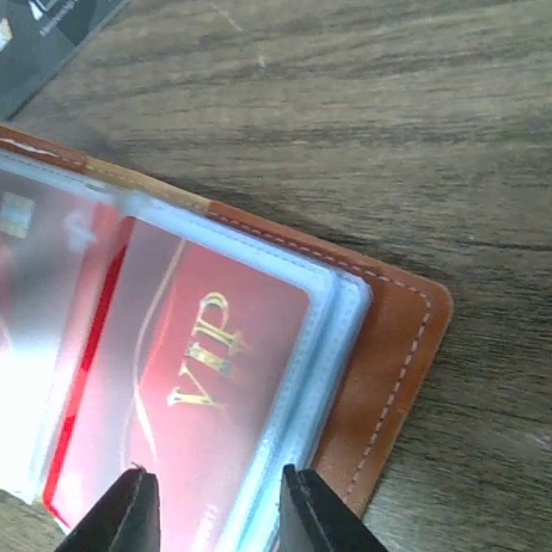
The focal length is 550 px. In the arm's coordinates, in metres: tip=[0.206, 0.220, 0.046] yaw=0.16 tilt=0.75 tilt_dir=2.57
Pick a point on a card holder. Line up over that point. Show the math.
Card holder: at (391, 353)
Spot straight below the gripper: (285, 471)
Gap right in the image ≈ 0.021 m
Gap up in the image ≈ 0.025 m
Image right, in the arm's axes = (cos(yaw), sin(yaw)) = (cos(0.16), sin(0.16)) = (0.987, 0.159)
Image up, in the arm's axes = (-sin(yaw), cos(yaw)) = (-0.159, 0.987)
Move = gap right × image right + gap up × image up = 0.021 × (0.987, 0.159) + 0.025 × (-0.159, 0.987) = (0.017, 0.028) m
New position = tip + move = (0.206, 0.220) + (0.017, 0.028) = (0.223, 0.248) m
Length of the move = √(0.017² + 0.028²) = 0.033 m
Lined up to begin with (within 0.02 m)? 0.033 ≥ 0.02, so no
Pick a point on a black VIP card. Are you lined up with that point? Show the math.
Black VIP card: at (35, 16)
Spot straight below the gripper: (285, 471)
Gap right in the image ≈ -0.090 m
Gap up in the image ≈ 0.128 m
Image right, in the arm's axes = (cos(yaw), sin(yaw)) = (cos(0.16), sin(0.16)) = (0.987, 0.159)
Image up, in the arm's axes = (-sin(yaw), cos(yaw)) = (-0.159, 0.987)
Move = gap right × image right + gap up × image up = -0.090 × (0.987, 0.159) + 0.128 × (-0.159, 0.987) = (-0.109, 0.112) m
New position = tip + move = (0.206, 0.220) + (-0.109, 0.112) = (0.097, 0.332) m
Length of the move = √((-0.109)² + 0.112²) = 0.156 m
Lined up (within 0.02 m)? 0.156 ≥ 0.02, so no
